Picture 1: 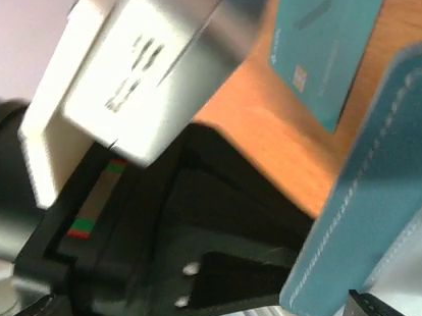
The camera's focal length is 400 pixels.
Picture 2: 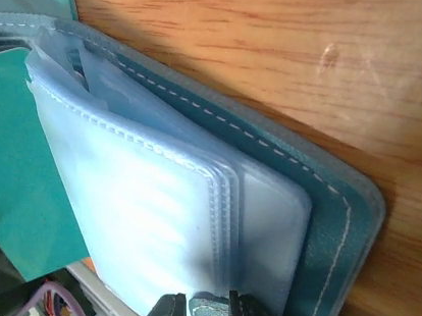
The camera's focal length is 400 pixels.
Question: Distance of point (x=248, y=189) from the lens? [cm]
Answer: 6.7

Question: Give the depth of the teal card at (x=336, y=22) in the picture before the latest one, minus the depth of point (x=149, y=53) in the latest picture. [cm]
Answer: 6.7

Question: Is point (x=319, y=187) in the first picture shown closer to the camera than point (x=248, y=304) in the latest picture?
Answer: no

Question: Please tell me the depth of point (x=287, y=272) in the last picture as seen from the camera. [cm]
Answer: 7.2

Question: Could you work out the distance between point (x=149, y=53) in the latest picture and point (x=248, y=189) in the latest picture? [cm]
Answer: 3.4

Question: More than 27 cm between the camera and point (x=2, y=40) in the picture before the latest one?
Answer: yes

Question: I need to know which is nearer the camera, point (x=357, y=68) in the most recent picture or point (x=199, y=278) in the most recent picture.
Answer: point (x=357, y=68) in the most recent picture

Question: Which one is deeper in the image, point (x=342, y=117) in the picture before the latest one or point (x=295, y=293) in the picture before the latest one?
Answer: point (x=342, y=117) in the picture before the latest one

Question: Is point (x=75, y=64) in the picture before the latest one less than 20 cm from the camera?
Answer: yes

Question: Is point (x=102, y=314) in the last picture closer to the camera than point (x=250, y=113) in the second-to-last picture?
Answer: no

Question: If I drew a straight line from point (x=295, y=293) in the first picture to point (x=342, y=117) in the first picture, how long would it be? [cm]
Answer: 7.7

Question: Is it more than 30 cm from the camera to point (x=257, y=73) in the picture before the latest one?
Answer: no

